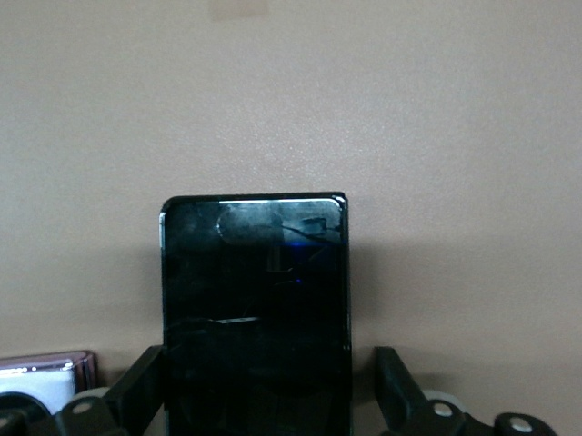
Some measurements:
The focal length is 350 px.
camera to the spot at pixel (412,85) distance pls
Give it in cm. Estimated at 13.9 cm.
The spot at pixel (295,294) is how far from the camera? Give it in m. Roughly 0.123 m.
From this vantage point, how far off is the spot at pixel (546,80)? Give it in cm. 13.8 cm or so.
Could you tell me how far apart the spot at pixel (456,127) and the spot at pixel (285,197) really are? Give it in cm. Just about 7.5 cm.
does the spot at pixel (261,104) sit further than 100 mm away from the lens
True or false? true
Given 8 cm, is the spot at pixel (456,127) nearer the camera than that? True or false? false
